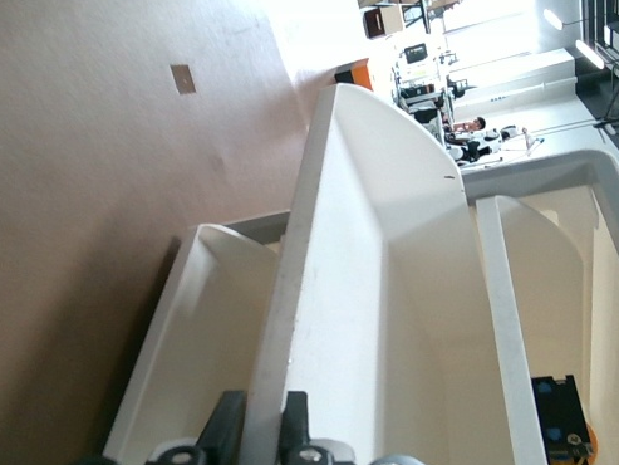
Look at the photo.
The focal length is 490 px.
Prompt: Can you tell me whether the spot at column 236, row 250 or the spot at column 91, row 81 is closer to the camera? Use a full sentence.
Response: For the spot at column 236, row 250 versus the spot at column 91, row 81, closer to the camera is the spot at column 91, row 81.

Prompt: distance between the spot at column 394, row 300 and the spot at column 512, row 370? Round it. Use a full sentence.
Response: In the real scene, the spot at column 394, row 300 and the spot at column 512, row 370 are separated by 9 centimetres, point to point.

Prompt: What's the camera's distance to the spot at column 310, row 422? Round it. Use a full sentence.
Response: The distance between the lens and the spot at column 310, row 422 is 20 centimetres.

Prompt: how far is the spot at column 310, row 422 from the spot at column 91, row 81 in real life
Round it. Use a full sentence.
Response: The vector from the spot at column 91, row 81 to the spot at column 310, row 422 has a length of 24 centimetres.

